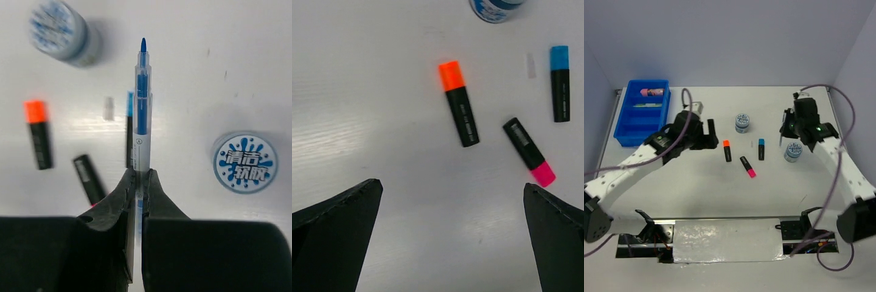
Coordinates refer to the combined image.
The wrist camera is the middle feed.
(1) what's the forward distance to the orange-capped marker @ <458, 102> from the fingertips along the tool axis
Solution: 6.8 in
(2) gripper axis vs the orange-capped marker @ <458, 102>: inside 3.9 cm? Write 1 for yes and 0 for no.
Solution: 0
